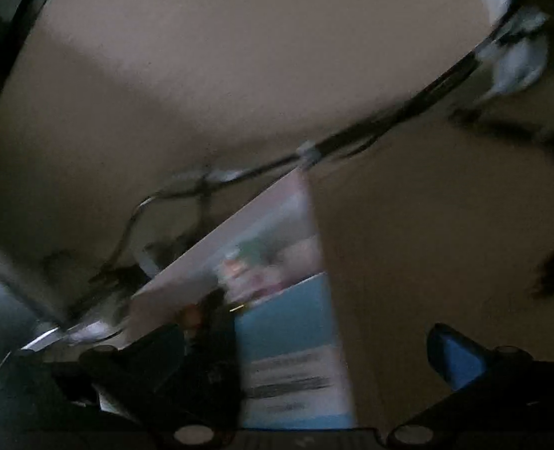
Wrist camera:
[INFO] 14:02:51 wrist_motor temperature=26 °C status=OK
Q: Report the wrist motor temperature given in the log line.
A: 26 °C
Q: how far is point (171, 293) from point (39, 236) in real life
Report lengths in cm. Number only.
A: 31.9
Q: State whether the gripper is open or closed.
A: The gripper is open, with its fingers spread apart.
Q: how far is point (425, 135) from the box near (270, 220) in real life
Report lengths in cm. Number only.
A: 14.5
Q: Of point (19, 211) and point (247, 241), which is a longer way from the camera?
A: point (19, 211)
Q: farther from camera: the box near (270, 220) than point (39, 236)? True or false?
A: False
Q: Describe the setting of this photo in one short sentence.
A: It is a dimly lit spot with a plain, brownish-grey surface.
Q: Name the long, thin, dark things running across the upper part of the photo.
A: Cables or cords
